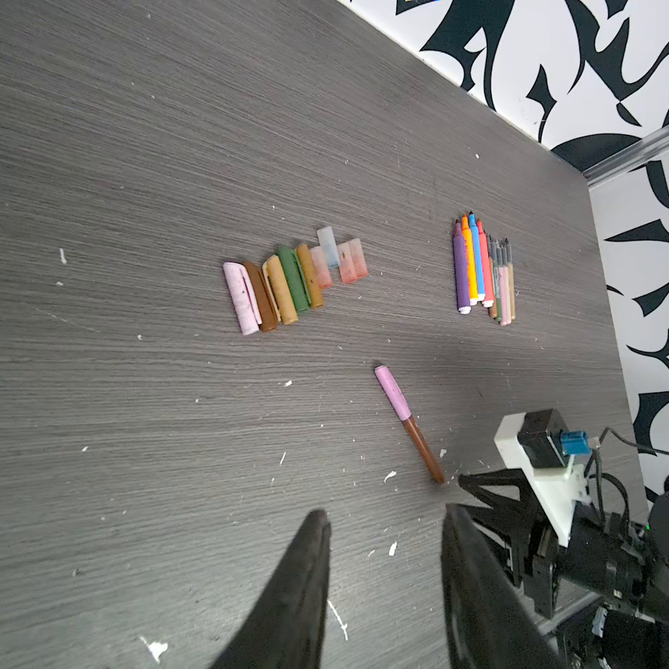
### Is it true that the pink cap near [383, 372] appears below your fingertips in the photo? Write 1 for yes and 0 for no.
0

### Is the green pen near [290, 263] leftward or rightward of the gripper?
left

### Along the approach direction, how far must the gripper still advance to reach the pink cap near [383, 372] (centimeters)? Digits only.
25.4

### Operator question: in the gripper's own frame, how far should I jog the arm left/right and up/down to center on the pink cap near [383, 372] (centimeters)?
right by 0.3 / down by 12.7

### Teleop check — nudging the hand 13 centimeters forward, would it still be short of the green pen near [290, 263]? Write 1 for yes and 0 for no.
1

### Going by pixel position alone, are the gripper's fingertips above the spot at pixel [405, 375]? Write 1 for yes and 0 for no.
0

